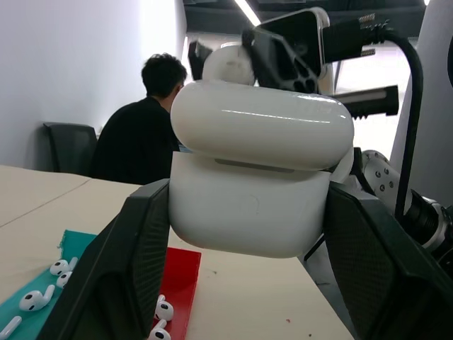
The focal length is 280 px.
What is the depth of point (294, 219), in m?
0.09
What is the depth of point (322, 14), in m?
0.17
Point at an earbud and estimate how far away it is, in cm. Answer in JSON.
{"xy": [33, 301], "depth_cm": 22.2}
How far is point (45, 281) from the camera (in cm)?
26.2
